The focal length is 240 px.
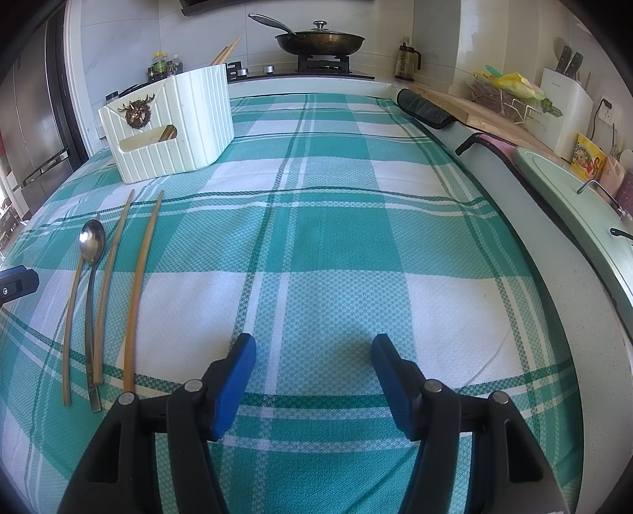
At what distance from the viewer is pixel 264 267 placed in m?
0.156

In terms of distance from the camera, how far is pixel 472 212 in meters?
0.199

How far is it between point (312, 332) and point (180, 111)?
25.9cm

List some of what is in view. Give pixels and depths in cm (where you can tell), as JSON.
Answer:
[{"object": "lidded pan", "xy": [320, 39]}, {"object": "knife block", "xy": [561, 106]}, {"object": "fridge", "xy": [31, 130]}, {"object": "holder", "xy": [170, 126], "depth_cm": 21.1}, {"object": "spoon", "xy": [91, 253]}]

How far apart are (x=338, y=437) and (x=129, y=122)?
0.351 m

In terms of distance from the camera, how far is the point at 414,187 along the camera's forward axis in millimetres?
226

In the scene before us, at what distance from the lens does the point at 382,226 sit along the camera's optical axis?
0.604 ft

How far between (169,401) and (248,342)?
50mm

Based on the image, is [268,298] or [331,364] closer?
[331,364]

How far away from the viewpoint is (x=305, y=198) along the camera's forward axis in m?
0.209

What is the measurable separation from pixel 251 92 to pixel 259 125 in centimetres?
30.8

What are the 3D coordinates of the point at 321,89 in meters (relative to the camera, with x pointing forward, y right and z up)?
(0.551, 0.015, 0.459)

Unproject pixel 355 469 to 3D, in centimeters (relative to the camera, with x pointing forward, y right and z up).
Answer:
(7.6, 1.8, -9.3)

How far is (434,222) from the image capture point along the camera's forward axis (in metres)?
0.189

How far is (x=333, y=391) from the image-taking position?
0.103 m

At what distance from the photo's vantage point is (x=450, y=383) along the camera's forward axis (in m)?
0.102

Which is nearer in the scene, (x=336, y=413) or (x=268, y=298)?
(x=336, y=413)

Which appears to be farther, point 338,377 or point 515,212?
point 515,212
